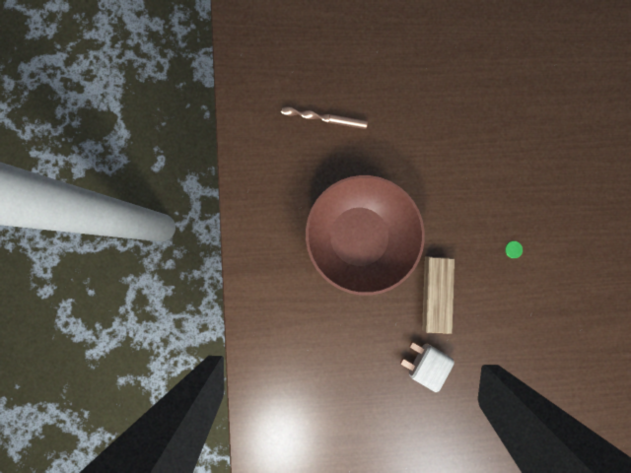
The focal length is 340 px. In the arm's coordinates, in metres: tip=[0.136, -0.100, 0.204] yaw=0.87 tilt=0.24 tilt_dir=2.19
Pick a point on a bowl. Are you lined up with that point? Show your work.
Bowl: at (365, 235)
Spot straight below the gripper: (313, 293)
Error right in the image: about 0.061 m
Error up in the image: about 0.071 m
Image right, in the arm's axes = (cos(yaw), sin(yaw)) = (cos(0.87), sin(0.87)) = (0.645, 0.764)
Image up, in the arm's axes = (-sin(yaw), cos(yaw)) = (-0.764, 0.645)
Move = error right * image right + error up * image up = 0.061 * (0.645, 0.764) + 0.071 * (-0.764, 0.645) = (-0.015, 0.092) m
New position = tip + move = (0.136, -0.100) + (-0.015, 0.092) = (0.121, -0.008) m
Length of the move = sqrt((-0.015)^2 + 0.092^2) = 0.093 m
Lined up (within 0.02 m)? 0.093 >= 0.02, so no
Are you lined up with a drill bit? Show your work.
Drill bit: at (326, 117)
Spot straight below the gripper: (313, 293)
Error right in the image: about 0.010 m
Error up in the image: about 0.211 m
Image right, in the arm's axes = (cos(yaw), sin(yaw)) = (cos(0.87), sin(0.87)) = (0.645, 0.764)
Image up, in the arm's axes = (-sin(yaw), cos(yaw)) = (-0.764, 0.645)
Move = error right * image right + error up * image up = 0.010 * (0.645, 0.764) + 0.211 * (-0.764, 0.645) = (-0.155, 0.144) m
New position = tip + move = (0.136, -0.100) + (-0.155, 0.144) = (-0.019, 0.044) m
Length of the move = sqrt((-0.155)^2 + 0.144^2) = 0.212 m
Lined up (within 0.02 m)? 0.212 >= 0.02, so no
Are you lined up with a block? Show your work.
Block: at (438, 295)
Spot straight below the gripper: (313, 293)
Error right in the image: about 0.146 m
Error up in the image: about 0.003 m
Image right, in the arm's axes = (cos(yaw), sin(yaw)) = (cos(0.87), sin(0.87)) = (0.645, 0.764)
Image up, in the arm's axes = (-sin(yaw), cos(yaw)) = (-0.764, 0.645)
Move = error right * image right + error up * image up = 0.146 * (0.645, 0.764) + 0.003 * (-0.764, 0.645) = (0.092, 0.113) m
New position = tip + move = (0.136, -0.100) + (0.092, 0.113) = (0.228, 0.013) m
Length of the move = sqrt(0.092^2 + 0.113^2) = 0.146 m
Lined up (within 0.02 m)? 0.146 >= 0.02, so no
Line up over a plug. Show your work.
Plug: at (429, 367)
Spot straight below the gripper: (313, 293)
Error right in the image: about 0.135 m
Error up in the image: about -0.079 m
Image right, in the arm's axes = (cos(yaw), sin(yaw)) = (cos(0.87), sin(0.87)) = (0.645, 0.764)
Image up, in the arm's axes = (-sin(yaw), cos(yaw)) = (-0.764, 0.645)
Move = error right * image right + error up * image up = 0.135 * (0.645, 0.764) + (-0.079) * (-0.764, 0.645) = (0.147, 0.052) m
New position = tip + move = (0.136, -0.100) + (0.147, 0.052) = (0.283, -0.048) m
Length of the move = sqrt(0.147^2 + 0.052^2) = 0.156 m
Lined up to begin with (within 0.02 m)? 0.156 >= 0.02, so no
